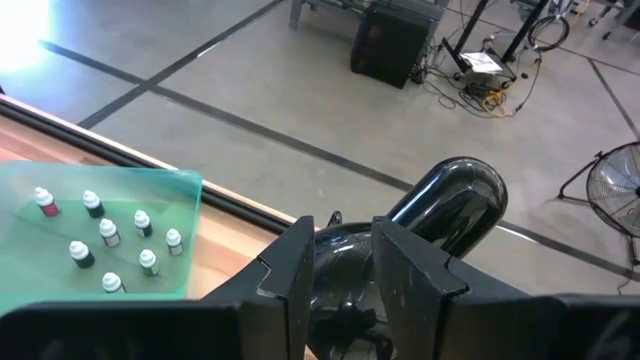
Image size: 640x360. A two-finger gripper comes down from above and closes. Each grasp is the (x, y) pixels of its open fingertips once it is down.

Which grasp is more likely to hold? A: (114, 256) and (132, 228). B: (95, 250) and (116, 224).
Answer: B

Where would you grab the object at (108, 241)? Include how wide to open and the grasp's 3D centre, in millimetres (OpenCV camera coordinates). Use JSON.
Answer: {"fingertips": [[95, 244], [127, 231]], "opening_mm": 39, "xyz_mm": [-280, 82, 437]}

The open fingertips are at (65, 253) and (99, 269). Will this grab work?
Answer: Yes

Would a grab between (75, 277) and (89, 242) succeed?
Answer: Yes

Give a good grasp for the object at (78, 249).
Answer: [[69, 257], [100, 261]]

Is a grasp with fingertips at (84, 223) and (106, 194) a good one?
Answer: No

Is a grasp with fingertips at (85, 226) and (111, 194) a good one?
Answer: No

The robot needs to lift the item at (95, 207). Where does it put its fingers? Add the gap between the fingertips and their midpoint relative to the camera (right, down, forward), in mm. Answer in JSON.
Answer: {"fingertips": [[83, 209], [107, 207]], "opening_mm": 30, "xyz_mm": [-317, 43, 459]}

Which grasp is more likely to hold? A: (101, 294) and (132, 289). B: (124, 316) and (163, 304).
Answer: A

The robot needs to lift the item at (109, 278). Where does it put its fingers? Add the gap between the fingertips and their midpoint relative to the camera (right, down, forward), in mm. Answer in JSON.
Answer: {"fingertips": [[99, 301], [133, 282]], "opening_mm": 39, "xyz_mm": [-246, 138, 394]}

